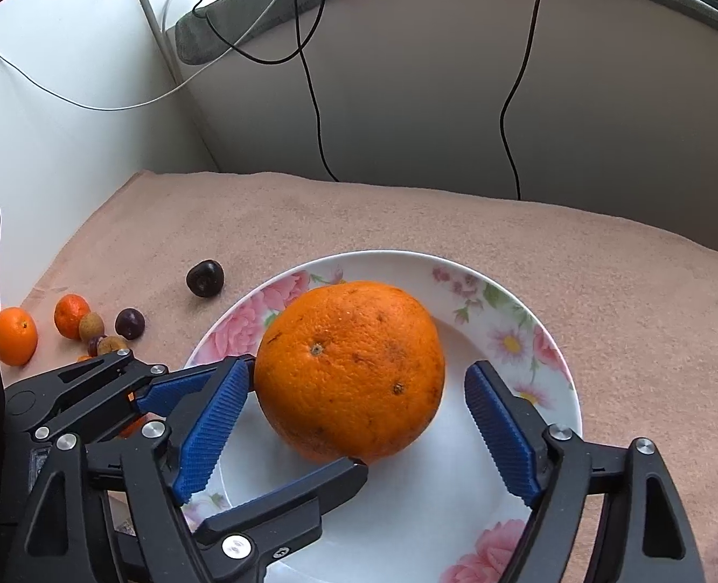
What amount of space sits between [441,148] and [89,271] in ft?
1.409

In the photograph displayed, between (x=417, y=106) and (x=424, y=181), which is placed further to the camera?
(x=424, y=181)

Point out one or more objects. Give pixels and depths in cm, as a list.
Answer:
- plate (395,544): 10.7 cm
- orange (349,369): 10.4 cm

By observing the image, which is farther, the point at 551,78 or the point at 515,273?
the point at 551,78

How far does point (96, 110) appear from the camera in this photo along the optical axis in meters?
0.304

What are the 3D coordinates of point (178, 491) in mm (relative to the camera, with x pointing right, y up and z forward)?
(-40, -46, 57)

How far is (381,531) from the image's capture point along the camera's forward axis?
114 mm

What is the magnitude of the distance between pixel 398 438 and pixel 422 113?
0.328m

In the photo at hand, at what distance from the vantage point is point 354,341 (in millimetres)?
107

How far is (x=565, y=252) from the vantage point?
180mm

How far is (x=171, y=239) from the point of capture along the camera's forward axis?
27.5 centimetres

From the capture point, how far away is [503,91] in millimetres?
261

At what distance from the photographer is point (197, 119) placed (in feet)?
1.526

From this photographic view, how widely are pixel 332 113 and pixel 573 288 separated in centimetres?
33.1

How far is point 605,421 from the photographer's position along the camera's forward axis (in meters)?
0.119

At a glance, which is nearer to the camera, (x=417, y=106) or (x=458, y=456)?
(x=458, y=456)

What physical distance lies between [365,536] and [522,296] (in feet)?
0.481

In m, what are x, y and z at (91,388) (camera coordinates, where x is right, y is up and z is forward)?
(-0.117, -0.045, 0.106)
